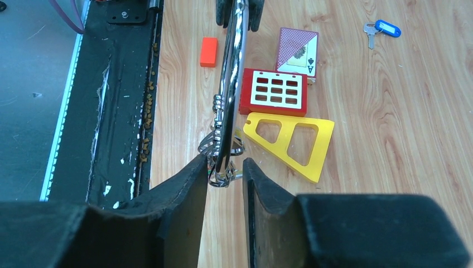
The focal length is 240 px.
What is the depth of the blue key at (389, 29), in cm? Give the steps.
True size ≈ 4.9 cm
Edge pixels: (375, 23), (400, 34)
Size in pixels = √((400 − 375)² + (34 − 23)²) = 27 px
Distance from the camera = focal length × true size ÷ size in pixels = 240 × 4.9 ÷ 27 = 43.6 cm
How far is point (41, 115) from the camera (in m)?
0.368
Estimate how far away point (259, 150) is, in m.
0.356
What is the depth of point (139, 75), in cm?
39.3
